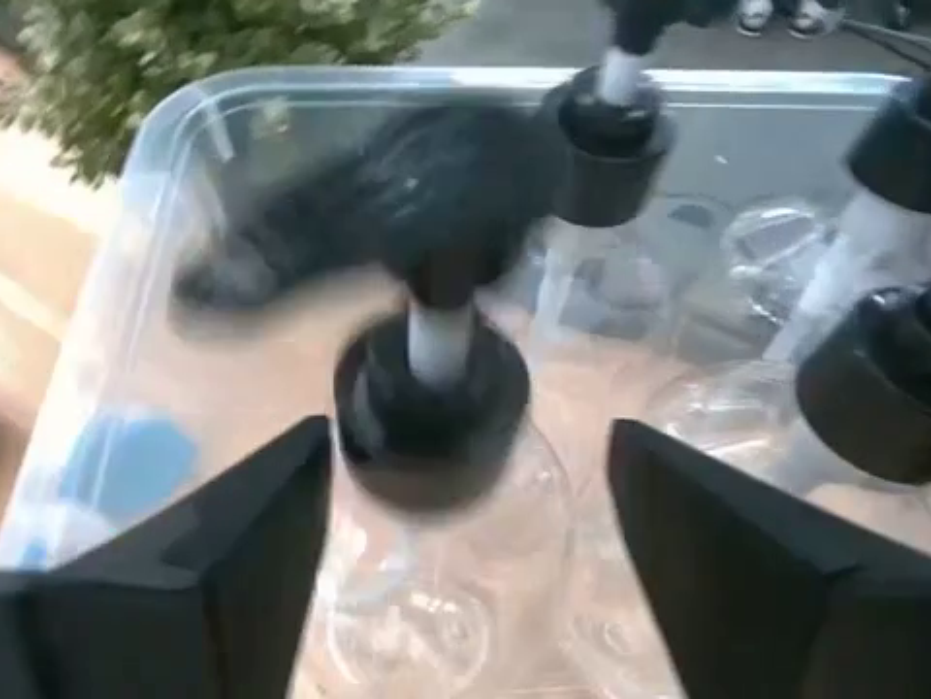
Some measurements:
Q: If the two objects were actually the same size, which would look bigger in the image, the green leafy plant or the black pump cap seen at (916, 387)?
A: the black pump cap
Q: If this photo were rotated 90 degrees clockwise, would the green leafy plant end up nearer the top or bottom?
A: top
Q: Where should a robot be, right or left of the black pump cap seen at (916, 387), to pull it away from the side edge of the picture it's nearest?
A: left
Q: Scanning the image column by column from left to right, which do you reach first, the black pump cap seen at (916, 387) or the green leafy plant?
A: the green leafy plant
